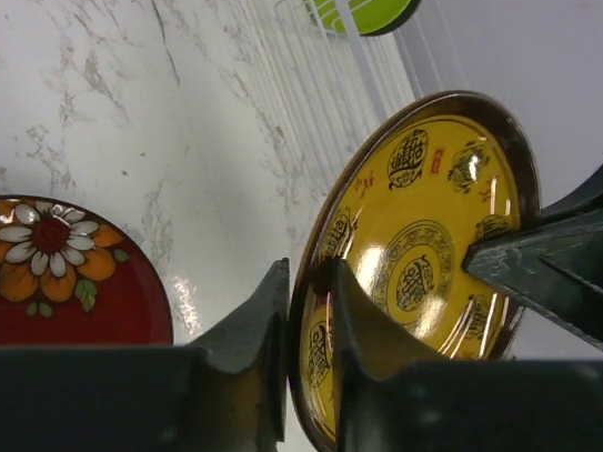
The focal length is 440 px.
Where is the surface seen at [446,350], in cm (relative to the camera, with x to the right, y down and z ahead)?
(7.0, 5.9, 20.7)

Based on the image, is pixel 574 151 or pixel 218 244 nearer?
pixel 218 244

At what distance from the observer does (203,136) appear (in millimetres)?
370

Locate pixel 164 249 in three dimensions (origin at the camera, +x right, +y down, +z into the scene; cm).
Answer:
(-9.8, 1.7, 31.6)

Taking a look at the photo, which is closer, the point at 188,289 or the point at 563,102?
the point at 188,289

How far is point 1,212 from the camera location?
0.230 metres

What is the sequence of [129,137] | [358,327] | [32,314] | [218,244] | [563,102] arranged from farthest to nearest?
1. [563,102]
2. [218,244]
3. [129,137]
4. [32,314]
5. [358,327]

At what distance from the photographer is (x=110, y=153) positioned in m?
0.302

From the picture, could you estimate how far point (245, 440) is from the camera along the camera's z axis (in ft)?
0.204

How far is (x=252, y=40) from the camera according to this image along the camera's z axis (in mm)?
453

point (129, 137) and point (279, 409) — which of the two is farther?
point (129, 137)

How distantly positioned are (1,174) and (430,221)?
236mm

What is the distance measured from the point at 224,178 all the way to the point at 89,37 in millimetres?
144

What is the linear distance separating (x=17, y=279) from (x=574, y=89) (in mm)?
775

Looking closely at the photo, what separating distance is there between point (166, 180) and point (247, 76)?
0.525 ft

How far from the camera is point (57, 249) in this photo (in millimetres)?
250

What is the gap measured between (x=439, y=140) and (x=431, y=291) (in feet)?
0.228

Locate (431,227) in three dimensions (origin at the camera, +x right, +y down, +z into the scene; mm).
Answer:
(55, 0, 183)

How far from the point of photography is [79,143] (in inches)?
11.33

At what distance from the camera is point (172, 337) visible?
0.922 ft

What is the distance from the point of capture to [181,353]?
0.127 feet

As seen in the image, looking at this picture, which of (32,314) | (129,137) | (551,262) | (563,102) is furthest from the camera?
(563,102)

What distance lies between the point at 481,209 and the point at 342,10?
0.860 ft
